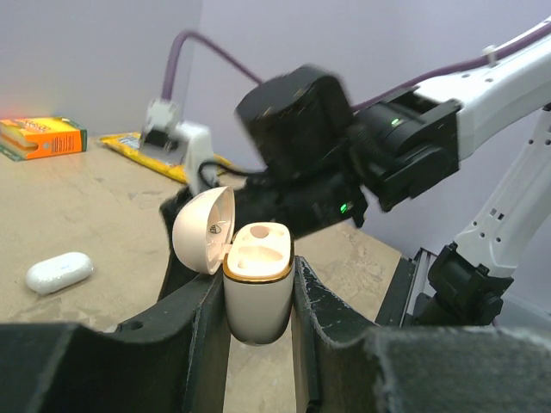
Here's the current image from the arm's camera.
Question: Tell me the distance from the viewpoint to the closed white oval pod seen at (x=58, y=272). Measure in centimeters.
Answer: 36.6

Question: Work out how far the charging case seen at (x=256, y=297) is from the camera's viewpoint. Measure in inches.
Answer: 3.9

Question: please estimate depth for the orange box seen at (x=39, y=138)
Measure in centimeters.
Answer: 58.1

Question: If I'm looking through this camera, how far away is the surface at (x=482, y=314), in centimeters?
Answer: 41.0

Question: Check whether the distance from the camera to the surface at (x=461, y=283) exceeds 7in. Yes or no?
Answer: Yes

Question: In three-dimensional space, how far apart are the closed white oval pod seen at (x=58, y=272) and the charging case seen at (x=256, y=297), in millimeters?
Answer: 360

